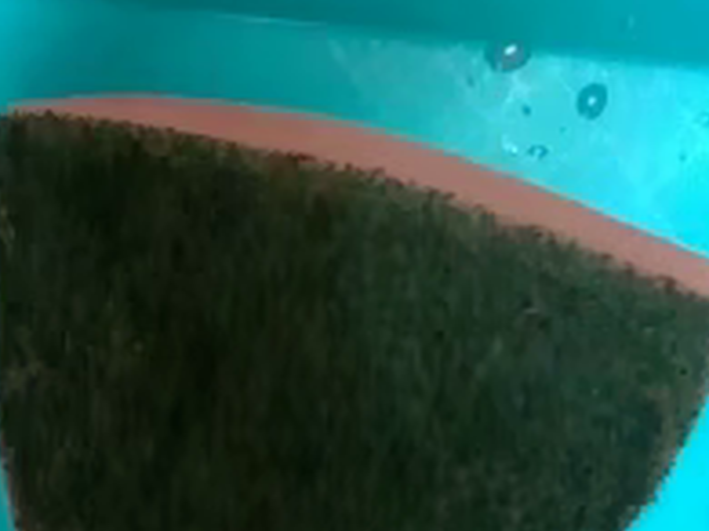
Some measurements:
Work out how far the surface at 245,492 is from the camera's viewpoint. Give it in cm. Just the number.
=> 8.9
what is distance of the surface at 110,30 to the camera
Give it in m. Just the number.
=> 0.195
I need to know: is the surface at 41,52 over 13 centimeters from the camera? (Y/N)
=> Y.
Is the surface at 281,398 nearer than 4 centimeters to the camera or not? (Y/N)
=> N.
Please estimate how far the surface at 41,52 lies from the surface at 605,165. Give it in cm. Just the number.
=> 9.5
